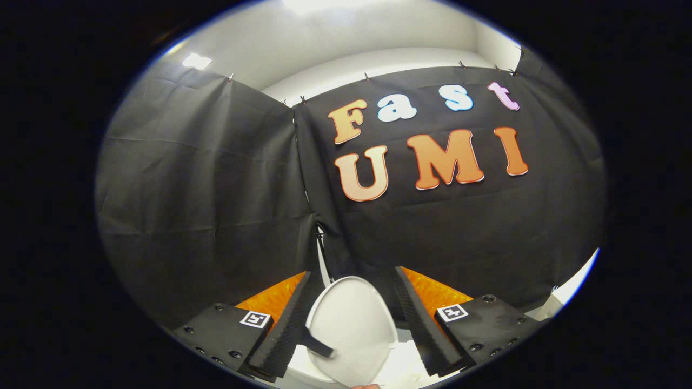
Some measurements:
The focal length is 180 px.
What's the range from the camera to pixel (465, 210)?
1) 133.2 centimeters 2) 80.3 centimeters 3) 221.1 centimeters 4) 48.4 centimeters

2)

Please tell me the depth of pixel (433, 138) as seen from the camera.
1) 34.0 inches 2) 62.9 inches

1)

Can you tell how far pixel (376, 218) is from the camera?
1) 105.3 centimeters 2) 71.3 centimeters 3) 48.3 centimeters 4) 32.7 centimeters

1)

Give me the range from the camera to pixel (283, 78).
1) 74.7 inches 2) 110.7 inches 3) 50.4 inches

1)

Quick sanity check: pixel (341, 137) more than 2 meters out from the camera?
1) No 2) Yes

1)

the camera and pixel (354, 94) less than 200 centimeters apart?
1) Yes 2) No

1)

